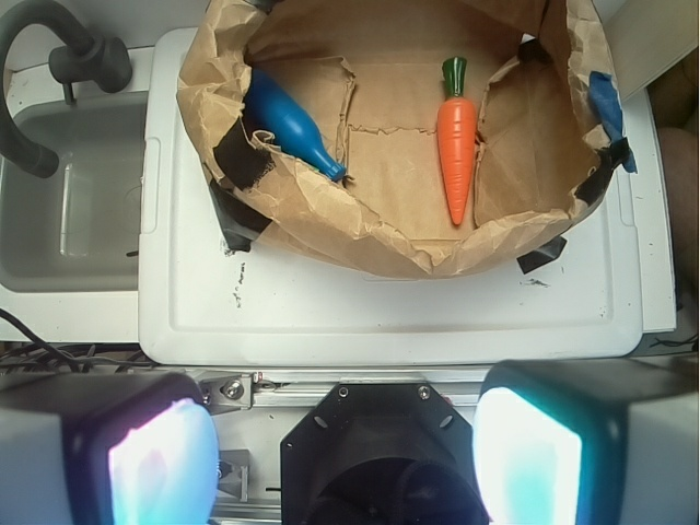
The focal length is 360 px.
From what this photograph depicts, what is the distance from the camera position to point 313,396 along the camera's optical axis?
0.278m

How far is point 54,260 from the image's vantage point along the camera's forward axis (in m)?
0.370

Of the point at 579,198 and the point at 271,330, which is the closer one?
the point at 579,198

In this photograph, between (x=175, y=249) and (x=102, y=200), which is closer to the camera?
(x=175, y=249)

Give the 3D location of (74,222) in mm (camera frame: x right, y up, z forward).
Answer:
(-284, 50, 383)

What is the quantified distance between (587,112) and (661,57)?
0.136m

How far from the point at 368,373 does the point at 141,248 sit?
0.210 m

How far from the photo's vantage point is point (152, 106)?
12.01 inches

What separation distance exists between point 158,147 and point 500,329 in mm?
318

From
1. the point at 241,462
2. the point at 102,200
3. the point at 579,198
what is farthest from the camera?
the point at 102,200

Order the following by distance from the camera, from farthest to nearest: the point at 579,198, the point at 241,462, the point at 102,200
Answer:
1. the point at 102,200
2. the point at 241,462
3. the point at 579,198

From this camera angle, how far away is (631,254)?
0.919 feet

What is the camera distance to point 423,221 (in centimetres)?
28.2

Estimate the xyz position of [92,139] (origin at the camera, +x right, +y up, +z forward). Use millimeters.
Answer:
(-261, 139, 374)

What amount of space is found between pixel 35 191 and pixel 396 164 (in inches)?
15.13

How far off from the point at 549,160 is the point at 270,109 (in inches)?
8.74

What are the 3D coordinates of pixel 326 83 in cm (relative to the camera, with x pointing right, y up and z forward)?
(-0.5, 15.2, 29.4)

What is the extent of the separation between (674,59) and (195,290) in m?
0.406

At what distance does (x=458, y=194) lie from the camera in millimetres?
271

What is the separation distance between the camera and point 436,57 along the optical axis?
0.294 m

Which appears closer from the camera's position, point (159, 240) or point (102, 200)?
point (159, 240)

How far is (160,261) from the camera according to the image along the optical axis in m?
0.292

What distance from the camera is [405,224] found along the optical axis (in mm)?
282
